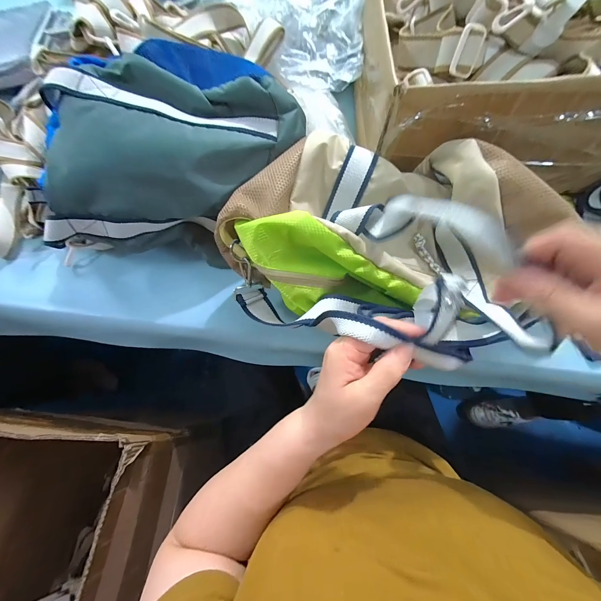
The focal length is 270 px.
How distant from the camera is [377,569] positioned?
191 mm

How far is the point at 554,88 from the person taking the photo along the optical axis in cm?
28.9

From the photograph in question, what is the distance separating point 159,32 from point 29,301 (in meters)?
0.458

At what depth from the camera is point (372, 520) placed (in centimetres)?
22.6

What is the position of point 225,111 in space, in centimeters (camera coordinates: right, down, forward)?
(-10.0, -25.2, 36.1)

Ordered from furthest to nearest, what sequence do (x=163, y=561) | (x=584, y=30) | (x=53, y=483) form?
(x=53, y=483), (x=584, y=30), (x=163, y=561)

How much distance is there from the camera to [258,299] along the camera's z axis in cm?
37.4

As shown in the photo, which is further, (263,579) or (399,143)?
(399,143)

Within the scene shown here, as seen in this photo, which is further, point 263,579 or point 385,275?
point 385,275

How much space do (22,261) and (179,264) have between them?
27.6cm

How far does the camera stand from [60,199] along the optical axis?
0.320 meters

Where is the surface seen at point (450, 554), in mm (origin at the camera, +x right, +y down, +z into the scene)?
(107, 181, 194)

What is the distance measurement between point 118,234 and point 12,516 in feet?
2.333

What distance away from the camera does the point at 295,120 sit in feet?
1.187

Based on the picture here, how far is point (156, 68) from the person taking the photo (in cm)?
33.5

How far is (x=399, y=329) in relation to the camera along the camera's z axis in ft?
0.689

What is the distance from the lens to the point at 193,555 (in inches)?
9.66

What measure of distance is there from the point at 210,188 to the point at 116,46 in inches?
11.08

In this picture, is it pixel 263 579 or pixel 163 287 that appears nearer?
pixel 263 579

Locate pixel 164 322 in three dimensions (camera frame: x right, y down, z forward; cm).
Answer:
(-20.8, 3.4, 41.6)

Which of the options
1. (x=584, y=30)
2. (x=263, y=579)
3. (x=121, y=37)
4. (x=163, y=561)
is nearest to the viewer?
(x=263, y=579)

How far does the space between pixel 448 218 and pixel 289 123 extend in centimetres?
26.0

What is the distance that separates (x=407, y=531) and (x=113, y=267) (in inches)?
20.35
